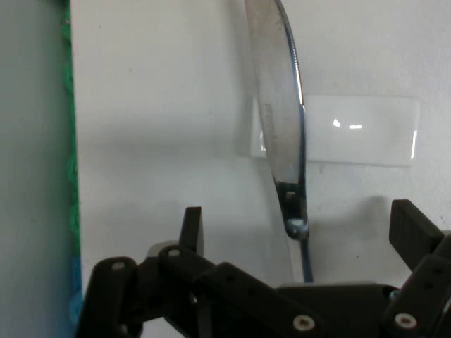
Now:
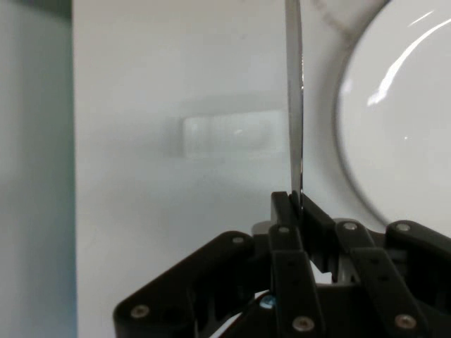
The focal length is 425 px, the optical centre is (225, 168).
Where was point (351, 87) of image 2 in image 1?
out of view
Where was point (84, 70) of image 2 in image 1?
[88, 36]
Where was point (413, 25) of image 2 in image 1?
out of view
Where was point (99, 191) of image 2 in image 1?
[115, 220]
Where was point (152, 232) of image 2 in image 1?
hidden
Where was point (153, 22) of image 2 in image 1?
out of view
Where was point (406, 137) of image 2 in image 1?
out of view
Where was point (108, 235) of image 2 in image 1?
hidden
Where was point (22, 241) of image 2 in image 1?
out of view
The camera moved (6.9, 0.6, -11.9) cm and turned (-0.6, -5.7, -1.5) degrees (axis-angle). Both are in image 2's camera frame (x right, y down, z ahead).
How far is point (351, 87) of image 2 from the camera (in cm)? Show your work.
Match in image 1: out of view, so can't triangulate
Depth ≈ 27.3 cm
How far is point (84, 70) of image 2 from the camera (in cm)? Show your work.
Match in image 1: (88, 36)
Lens distortion: small
With the camera's turn undone = (88, 36) rotated by (0.6, 5.7, 1.5) degrees = (136, 32)
Shift in x = 136 - 84 = 52 px
Pixels from centre = 136 - 225 = -89 px
Depth = (focal length × move right - pixels from centre × move ahead) / shift = (425 × 6.9 - (-89) × (-11.9)) / 52 = (2932.5 - 1059.1) / 52 = 1873.4 / 52 = 36.0 cm
